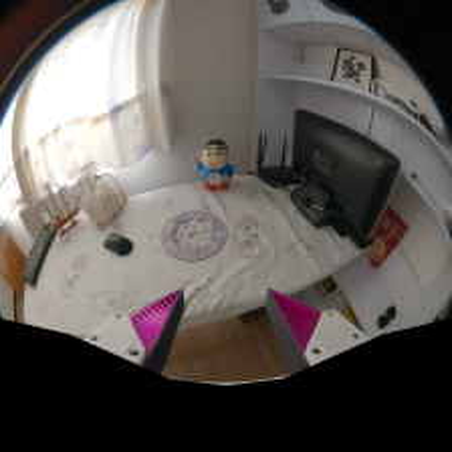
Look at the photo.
Camera-to-dark mouse @ (120, 245) range, in cm? 49.6
Which sits closer to the camera, the monitor @ (344, 176) or the figurine @ (214, 164), in this frame? monitor
What's the round mat @ (186, 235)'s width, in cm? 22.5
